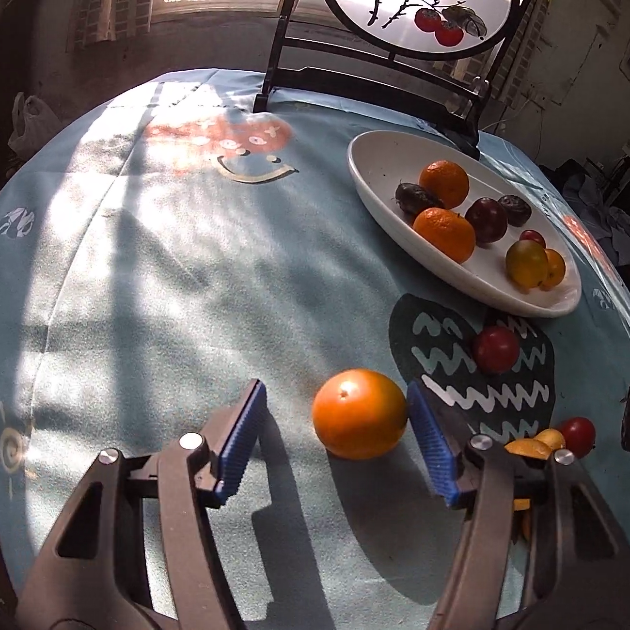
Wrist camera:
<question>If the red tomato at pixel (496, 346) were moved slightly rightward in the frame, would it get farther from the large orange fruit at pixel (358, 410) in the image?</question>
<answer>yes</answer>
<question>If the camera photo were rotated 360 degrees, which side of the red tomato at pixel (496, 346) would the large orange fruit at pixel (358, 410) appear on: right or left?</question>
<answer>left</answer>
